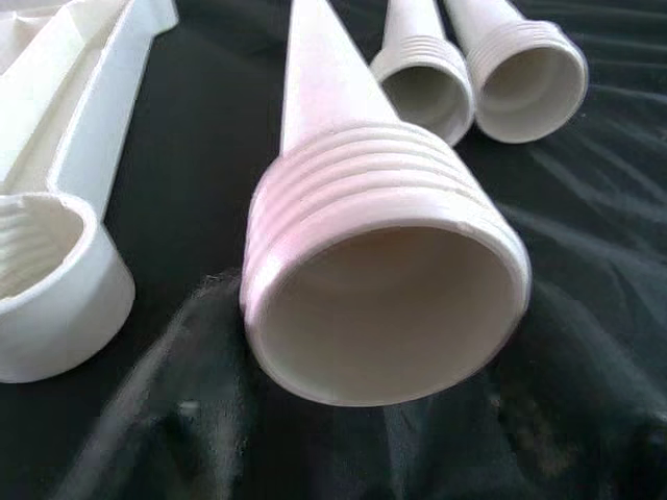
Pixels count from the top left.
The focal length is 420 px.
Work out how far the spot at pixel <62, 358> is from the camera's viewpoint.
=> Maybe 5.4 in.
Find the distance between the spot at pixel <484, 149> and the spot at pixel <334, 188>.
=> approx 7.6 in
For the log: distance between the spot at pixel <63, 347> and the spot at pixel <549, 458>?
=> roughly 5.5 in
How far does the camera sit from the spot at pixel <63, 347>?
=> Around 5.3 in.
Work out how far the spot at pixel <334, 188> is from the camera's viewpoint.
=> Its depth is about 2.5 in.
